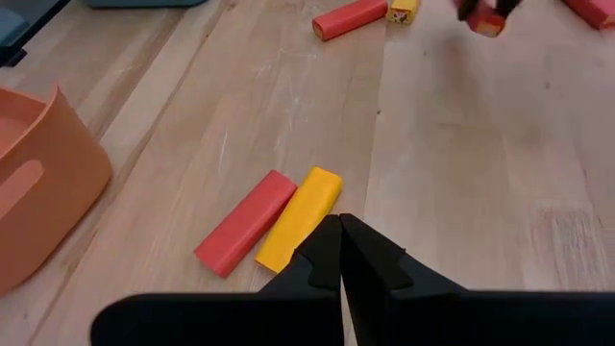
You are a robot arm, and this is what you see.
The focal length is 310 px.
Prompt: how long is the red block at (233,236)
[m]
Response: ~0.075 m

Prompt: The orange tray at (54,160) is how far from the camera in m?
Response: ~0.189 m

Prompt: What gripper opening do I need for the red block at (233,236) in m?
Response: ~0.025 m

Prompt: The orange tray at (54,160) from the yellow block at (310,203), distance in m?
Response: ~0.161 m

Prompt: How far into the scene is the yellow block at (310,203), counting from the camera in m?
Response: ~0.200 m

